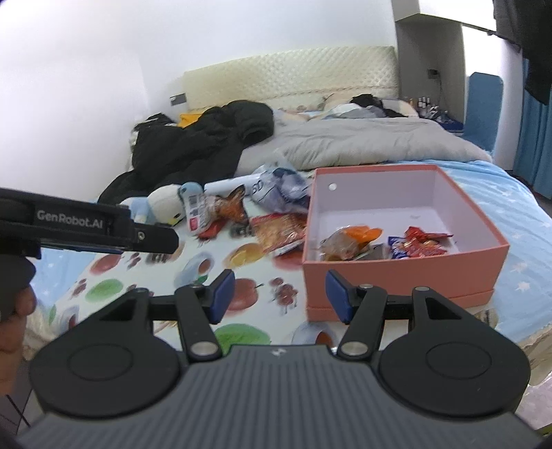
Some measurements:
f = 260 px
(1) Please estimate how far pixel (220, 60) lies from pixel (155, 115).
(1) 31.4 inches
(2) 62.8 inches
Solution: 1
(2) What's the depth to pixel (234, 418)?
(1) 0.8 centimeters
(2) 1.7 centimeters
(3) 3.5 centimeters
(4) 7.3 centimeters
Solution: 3
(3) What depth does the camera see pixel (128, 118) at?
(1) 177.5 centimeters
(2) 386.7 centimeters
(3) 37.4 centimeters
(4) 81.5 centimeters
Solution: 1
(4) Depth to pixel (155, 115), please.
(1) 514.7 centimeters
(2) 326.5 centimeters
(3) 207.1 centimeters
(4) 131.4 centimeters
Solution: 3
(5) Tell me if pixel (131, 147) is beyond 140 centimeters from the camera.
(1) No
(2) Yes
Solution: 2
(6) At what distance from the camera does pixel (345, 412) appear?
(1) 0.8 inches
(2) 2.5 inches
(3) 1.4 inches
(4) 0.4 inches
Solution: 3
